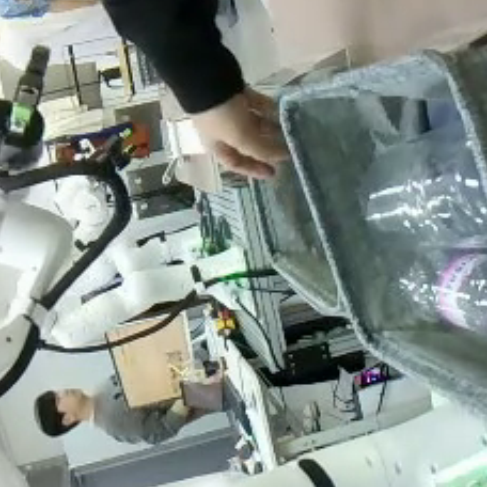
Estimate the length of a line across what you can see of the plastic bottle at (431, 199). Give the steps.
True size ≈ 8.1 cm
Endpoints: (431, 133), (431, 244)
Size in the image = 244 - 133 = 111 px
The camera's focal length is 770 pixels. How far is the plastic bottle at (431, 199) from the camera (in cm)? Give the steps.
Depth = focal length * true size / size in the image = 770 * 8.1 / 111 = 56.2 cm
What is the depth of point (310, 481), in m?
0.929
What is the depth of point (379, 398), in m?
2.533
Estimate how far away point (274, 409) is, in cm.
237.2
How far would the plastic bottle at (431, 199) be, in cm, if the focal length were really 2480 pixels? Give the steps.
Depth = focal length * true size / size in the image = 2480 * 8.1 / 111 = 181.0 cm
